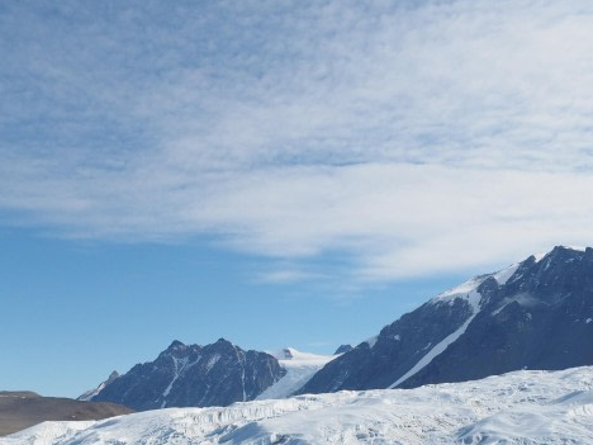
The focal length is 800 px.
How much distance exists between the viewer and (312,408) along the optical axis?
1479 inches

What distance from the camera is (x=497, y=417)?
29388 mm

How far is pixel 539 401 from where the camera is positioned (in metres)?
33.6

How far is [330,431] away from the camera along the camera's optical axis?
99.5 feet

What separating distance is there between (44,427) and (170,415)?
10.0 m

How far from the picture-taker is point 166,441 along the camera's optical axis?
36.0m

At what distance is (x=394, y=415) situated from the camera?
105 feet

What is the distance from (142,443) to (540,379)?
19370 millimetres

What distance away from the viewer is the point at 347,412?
33367mm

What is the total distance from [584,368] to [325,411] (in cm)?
1600

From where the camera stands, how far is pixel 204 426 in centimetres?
3856

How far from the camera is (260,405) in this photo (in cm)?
4252

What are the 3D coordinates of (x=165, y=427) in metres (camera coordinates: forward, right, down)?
(38.38, -6.45, 10.17)

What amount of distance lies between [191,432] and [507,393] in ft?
47.4

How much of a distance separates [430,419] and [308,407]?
10833 mm

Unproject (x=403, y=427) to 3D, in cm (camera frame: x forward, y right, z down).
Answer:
(3070, 407, 791)

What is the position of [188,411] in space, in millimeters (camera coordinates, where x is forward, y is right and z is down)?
(42555, -5890, 10334)
